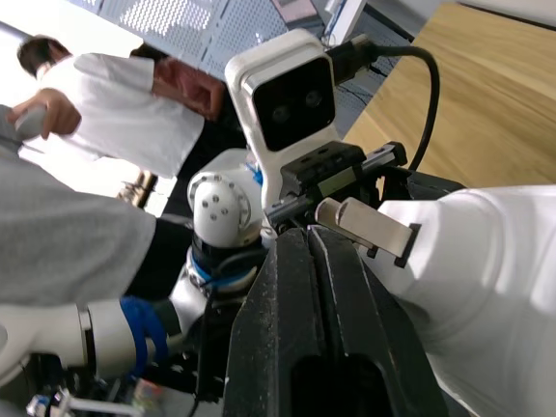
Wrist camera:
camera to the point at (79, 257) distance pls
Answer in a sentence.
The point at (79, 257) is at a depth of 30 inches.
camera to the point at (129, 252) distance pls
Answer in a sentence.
The point at (129, 252) is at a depth of 32 inches.
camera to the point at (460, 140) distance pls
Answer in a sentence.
The point at (460, 140) is at a depth of 17 inches.
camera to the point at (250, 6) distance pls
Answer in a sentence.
The point at (250, 6) is at a depth of 51 inches.
